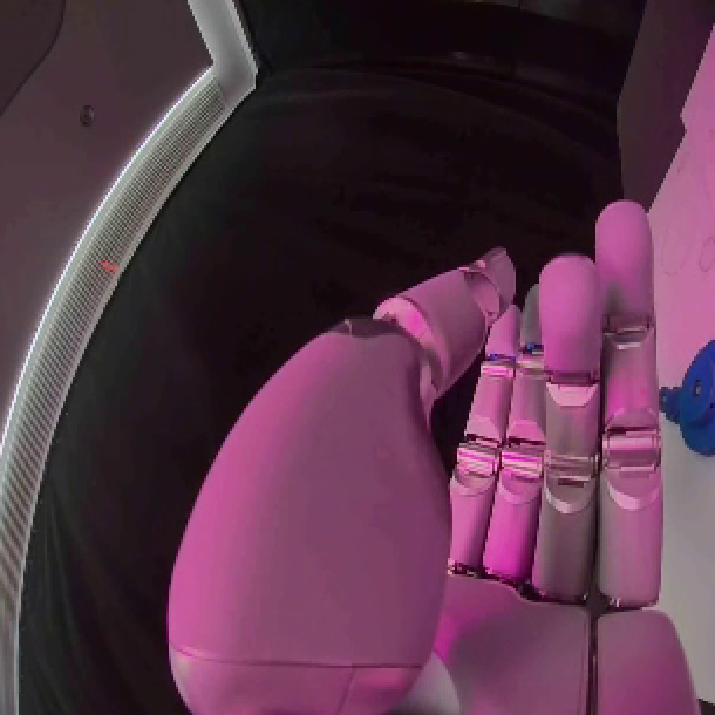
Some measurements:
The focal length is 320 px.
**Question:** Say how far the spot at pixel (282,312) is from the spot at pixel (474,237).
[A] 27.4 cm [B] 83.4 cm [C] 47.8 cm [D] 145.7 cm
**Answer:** [C] 47.8 cm

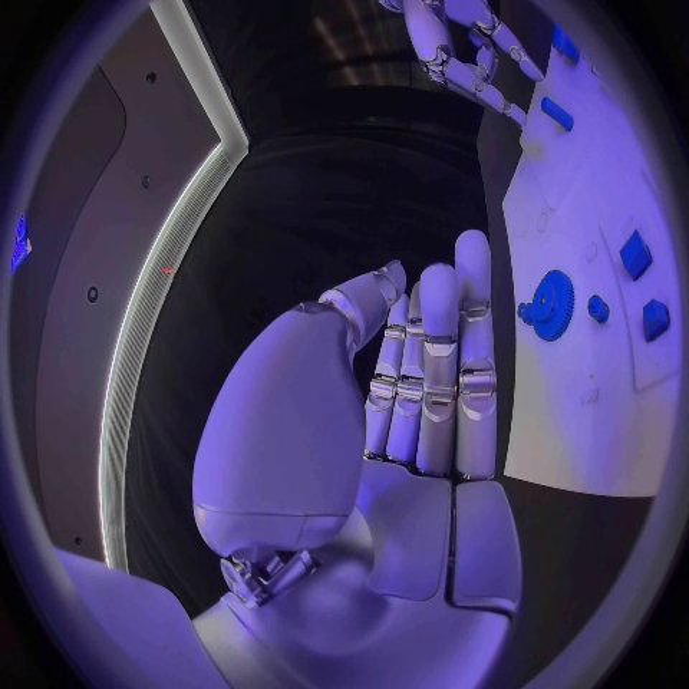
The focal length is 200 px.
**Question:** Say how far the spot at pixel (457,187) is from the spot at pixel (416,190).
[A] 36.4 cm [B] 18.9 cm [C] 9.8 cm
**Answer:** [B] 18.9 cm

